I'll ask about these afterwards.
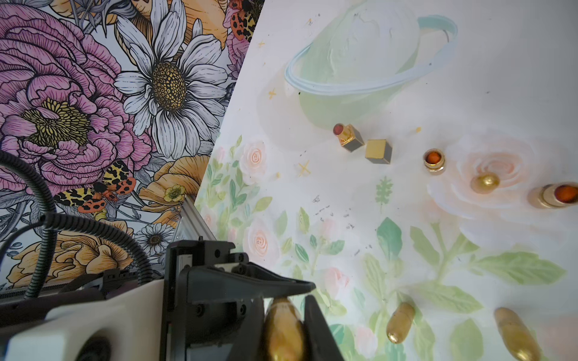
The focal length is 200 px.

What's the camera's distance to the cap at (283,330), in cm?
7.4 cm.
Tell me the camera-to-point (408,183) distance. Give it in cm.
About 26.5 cm from the camera.
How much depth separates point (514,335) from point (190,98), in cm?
It's 37.2 cm farther away.
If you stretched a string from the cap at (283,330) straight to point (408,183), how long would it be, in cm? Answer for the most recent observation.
Approximately 25.8 cm.
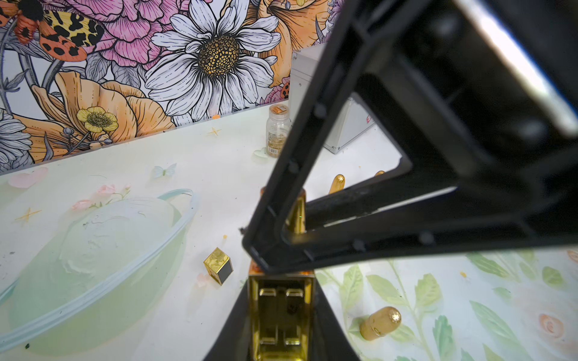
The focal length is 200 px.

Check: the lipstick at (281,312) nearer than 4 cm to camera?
no
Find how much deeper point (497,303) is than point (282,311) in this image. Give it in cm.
19.6 cm farther.
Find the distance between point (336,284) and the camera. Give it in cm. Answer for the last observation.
Depth: 27.4 cm.
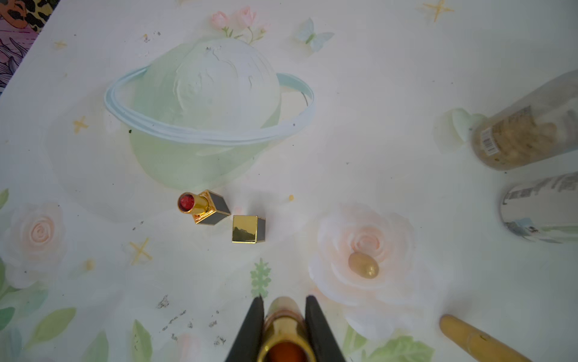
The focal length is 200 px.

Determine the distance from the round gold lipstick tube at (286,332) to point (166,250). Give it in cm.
About 20.6 cm, straight-line.
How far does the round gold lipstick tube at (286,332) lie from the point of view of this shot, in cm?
Looks like 6.8 cm.
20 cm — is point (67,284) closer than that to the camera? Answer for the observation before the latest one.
no
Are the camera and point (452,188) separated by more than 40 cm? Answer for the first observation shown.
no
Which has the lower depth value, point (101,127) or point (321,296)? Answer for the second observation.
Point (321,296) is nearer.
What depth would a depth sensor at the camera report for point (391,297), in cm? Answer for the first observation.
Around 26.8 cm.
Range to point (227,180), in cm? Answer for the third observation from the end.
52.2 cm or so.
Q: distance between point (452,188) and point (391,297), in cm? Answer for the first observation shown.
Somewhere around 14.9 cm.
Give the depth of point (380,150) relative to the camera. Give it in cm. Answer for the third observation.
That's 21.7 cm.
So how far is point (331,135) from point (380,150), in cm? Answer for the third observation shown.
Around 5.4 cm.
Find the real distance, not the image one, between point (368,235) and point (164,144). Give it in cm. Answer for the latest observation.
The distance is about 25.4 cm.
